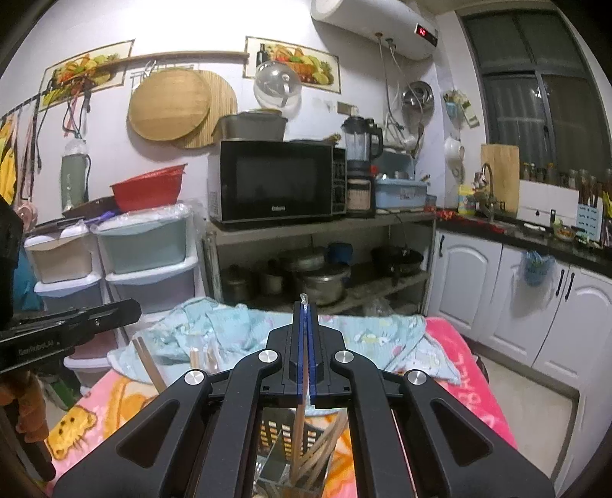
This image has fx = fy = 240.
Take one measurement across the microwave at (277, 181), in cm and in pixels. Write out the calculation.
Real span ≈ 26.7 cm
Opposite edges: (277, 141), (277, 223)
Apparent span = 223 - 141 = 82 px
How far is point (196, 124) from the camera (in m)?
0.823
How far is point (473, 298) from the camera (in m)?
1.040
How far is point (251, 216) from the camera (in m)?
0.720
